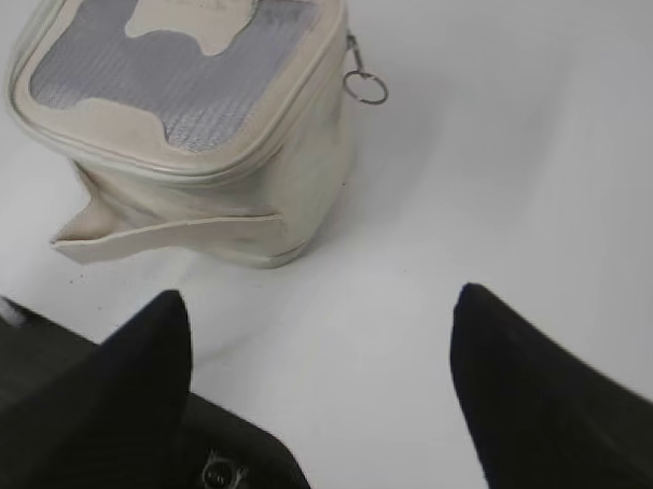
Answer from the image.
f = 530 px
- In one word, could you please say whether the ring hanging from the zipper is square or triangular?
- Round
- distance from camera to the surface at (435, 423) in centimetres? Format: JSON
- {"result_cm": 31.7}
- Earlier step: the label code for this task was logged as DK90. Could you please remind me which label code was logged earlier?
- It was DK90.
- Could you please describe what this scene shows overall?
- A cream-coloured zippered pouch with a grey mesh panel on top sits at the upper left of a plain, pale surface. A metal ring hangs from its zipper, and a strap is attached to its side. Dark, blurry gripper parts are visible along the bottom of the view.
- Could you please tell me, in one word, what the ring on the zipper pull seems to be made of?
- Metal
